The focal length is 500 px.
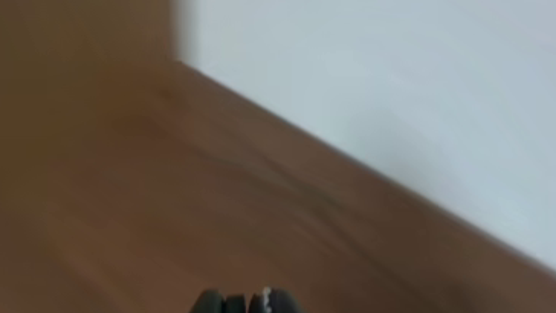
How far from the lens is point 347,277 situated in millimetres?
578

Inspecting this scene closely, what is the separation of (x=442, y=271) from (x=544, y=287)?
4.61 inches

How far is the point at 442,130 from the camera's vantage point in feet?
1.930

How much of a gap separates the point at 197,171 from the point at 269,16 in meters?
0.226

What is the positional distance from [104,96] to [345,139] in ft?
1.142

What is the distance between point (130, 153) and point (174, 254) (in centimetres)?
17.3

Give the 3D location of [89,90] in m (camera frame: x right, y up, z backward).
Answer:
(-0.262, 0.091, -0.671)

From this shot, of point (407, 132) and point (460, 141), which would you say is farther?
point (407, 132)

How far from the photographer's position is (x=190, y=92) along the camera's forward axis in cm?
77.2

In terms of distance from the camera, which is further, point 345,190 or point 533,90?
point 345,190

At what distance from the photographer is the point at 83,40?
61.9 cm

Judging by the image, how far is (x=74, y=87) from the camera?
64.6cm

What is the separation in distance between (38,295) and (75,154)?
0.680 ft

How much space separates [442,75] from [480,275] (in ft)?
0.783

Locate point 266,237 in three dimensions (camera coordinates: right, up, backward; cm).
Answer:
(-1.5, -9.7, -60.3)

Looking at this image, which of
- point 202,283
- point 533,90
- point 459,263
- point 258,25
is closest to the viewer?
point 533,90

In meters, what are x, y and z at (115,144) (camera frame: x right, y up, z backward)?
(-0.228, 0.017, -0.682)

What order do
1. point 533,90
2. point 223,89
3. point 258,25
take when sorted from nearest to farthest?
point 533,90
point 258,25
point 223,89

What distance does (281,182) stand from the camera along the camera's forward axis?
66.4cm

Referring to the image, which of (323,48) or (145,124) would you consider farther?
(145,124)

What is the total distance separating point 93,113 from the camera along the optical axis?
0.698 meters

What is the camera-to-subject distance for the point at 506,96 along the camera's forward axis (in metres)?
0.519

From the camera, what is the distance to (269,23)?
0.649m
